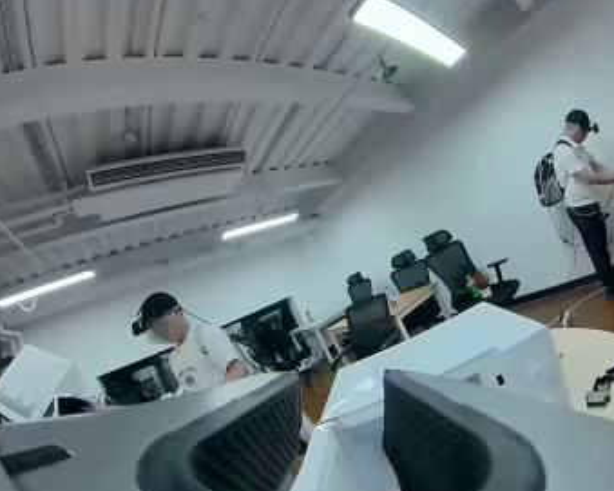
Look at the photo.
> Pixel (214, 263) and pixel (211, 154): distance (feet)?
About 7ft
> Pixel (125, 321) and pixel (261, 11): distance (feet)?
About 13ft
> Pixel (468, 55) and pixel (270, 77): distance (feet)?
About 7ft
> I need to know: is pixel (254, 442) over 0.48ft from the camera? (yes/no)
No
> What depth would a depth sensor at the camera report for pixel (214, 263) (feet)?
About 14ft
